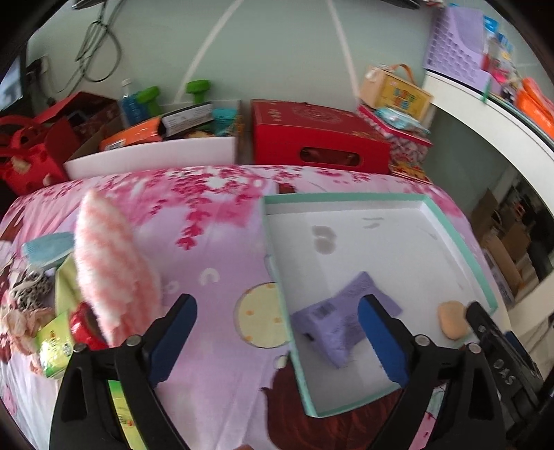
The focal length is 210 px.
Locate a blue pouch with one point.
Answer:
(48, 249)

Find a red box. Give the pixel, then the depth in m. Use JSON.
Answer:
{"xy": [319, 138], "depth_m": 0.412}

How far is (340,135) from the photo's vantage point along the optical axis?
41.4cm

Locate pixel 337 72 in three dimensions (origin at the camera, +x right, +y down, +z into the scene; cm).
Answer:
(19.1, -51.8, 49.4)

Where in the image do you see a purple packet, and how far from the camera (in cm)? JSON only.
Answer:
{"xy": [332, 318], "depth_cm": 16.4}

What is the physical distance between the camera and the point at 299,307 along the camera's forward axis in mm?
195

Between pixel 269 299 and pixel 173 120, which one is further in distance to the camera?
pixel 173 120

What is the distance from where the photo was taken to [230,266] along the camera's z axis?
22.1cm

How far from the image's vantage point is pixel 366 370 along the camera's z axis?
0.156 meters

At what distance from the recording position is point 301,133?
0.400 metres

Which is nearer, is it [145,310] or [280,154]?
[145,310]

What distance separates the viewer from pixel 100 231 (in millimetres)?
121

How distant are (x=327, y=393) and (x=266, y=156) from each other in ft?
1.341

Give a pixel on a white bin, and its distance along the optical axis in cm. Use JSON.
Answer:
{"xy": [152, 155], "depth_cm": 32.6}

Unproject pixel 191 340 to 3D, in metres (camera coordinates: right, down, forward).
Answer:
(-0.075, 0.090, 0.163)

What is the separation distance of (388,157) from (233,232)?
43.8 cm

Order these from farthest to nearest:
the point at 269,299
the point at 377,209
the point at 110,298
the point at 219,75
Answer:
the point at 219,75 > the point at 377,209 > the point at 269,299 > the point at 110,298

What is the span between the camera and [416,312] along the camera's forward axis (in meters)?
0.195

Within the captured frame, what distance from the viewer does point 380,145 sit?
1.430 ft

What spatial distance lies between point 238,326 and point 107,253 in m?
0.127

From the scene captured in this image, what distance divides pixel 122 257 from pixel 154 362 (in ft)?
0.338

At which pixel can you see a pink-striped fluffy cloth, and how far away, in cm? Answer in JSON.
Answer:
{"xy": [110, 262], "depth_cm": 11.9}
